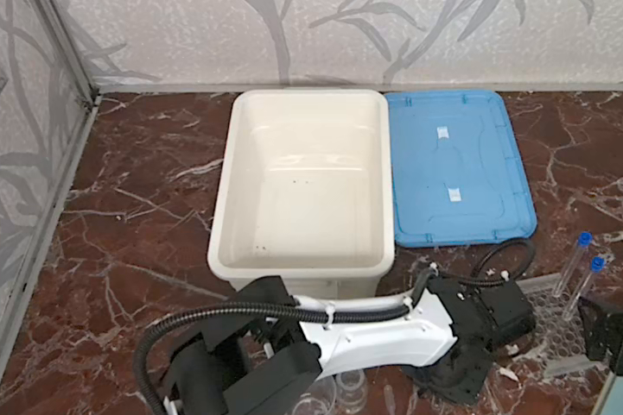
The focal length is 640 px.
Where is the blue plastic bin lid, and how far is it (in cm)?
(473, 189), 108.0 cm
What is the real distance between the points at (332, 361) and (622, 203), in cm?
73.2
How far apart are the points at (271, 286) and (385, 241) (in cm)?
31.9
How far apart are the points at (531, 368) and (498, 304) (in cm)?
24.3
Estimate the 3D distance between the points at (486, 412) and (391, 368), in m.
0.139
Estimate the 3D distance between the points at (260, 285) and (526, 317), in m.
0.342
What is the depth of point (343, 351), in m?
0.521
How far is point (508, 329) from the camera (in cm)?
71.3
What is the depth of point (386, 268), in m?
0.801
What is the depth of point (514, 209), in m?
1.061
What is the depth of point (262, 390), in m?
0.479
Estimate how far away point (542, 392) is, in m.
0.871
